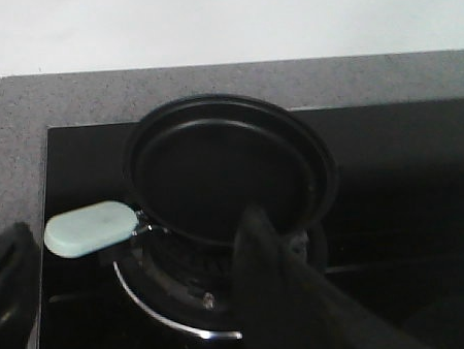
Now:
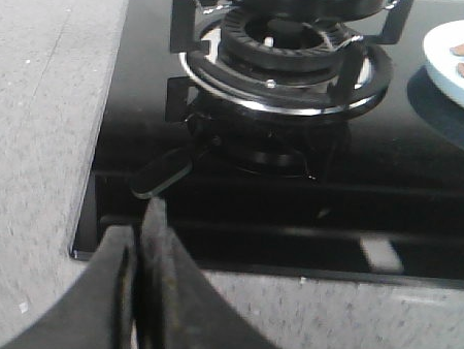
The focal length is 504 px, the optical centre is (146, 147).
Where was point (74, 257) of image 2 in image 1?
out of view
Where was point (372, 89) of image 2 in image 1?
hidden
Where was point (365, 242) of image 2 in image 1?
out of view
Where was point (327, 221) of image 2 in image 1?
out of view
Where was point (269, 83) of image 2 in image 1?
[207, 303]
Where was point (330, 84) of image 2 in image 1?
hidden
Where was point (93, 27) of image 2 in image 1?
[12, 207]
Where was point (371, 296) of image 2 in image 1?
out of view
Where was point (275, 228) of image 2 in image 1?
out of view
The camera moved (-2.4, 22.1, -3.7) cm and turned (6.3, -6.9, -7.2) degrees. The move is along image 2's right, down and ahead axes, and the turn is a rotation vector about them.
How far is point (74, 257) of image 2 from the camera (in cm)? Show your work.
In image 1: out of view, so can't triangulate
Estimated depth ≈ 28.1 cm
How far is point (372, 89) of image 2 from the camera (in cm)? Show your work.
In image 1: hidden, so can't triangulate
Estimated depth ≈ 40.9 cm
